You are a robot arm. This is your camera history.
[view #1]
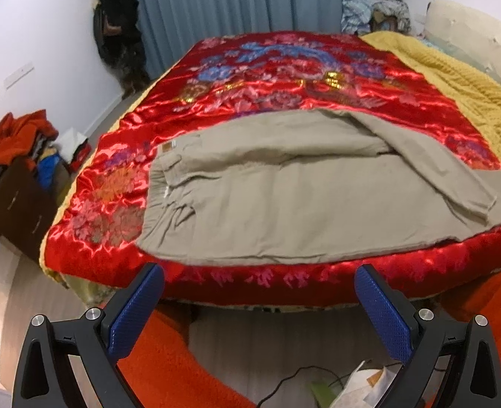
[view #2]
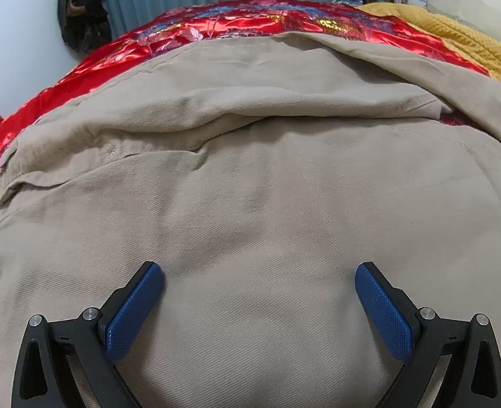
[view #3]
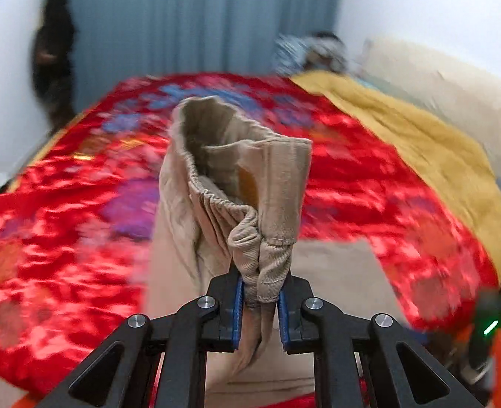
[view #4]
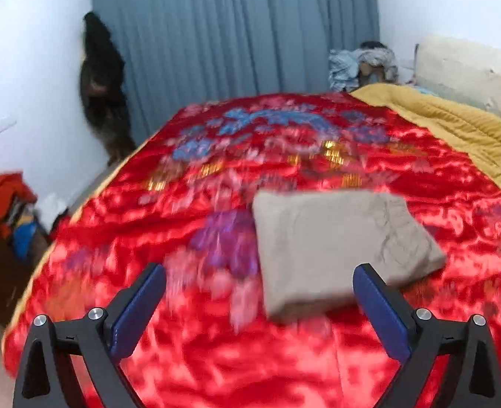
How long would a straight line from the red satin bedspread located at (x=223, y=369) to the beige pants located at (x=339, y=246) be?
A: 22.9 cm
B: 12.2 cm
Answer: A
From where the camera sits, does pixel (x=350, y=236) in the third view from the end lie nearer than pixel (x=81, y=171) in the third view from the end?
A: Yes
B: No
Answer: A
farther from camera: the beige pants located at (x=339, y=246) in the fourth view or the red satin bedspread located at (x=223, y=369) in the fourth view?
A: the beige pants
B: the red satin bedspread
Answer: A
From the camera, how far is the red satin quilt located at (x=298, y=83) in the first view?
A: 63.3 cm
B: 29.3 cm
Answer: A
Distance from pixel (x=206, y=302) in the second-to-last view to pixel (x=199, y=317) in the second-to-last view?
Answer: 0.8 cm
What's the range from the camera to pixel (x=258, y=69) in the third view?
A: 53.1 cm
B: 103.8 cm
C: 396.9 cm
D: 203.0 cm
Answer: D
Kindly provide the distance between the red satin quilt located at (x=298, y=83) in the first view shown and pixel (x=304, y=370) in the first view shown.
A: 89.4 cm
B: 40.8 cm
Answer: A
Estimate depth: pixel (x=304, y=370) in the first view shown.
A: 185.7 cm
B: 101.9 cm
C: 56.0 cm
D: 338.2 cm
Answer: C
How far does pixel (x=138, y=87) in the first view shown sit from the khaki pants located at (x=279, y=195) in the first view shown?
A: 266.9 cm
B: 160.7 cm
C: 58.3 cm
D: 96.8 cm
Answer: A
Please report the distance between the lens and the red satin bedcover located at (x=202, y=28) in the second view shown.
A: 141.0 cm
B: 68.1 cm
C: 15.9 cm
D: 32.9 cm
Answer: D
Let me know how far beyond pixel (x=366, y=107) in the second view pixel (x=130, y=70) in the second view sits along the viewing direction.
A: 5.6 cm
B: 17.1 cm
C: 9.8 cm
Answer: C
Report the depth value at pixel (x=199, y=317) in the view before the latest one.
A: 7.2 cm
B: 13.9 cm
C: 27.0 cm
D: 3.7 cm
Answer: A
